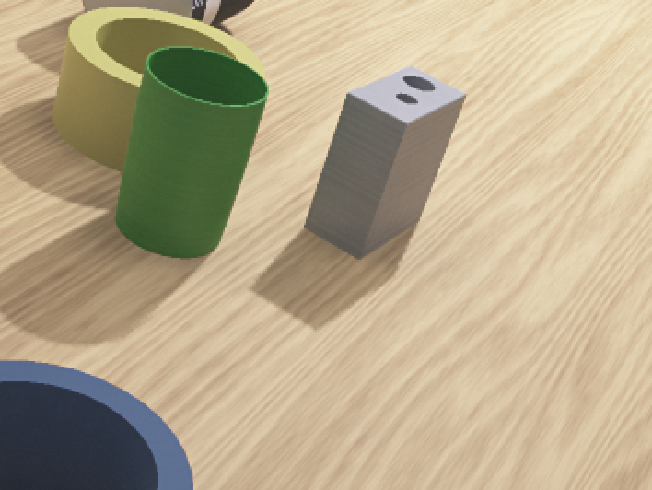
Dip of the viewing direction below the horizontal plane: 29°
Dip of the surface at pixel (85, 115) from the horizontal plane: 90°
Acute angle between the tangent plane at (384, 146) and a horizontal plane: 90°
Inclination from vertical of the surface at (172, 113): 0°
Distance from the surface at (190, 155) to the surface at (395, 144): 4.0 in
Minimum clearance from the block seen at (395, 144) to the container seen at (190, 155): 1.8 in
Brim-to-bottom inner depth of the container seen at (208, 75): 3.0 in
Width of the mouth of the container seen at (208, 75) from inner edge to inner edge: 2.1 in
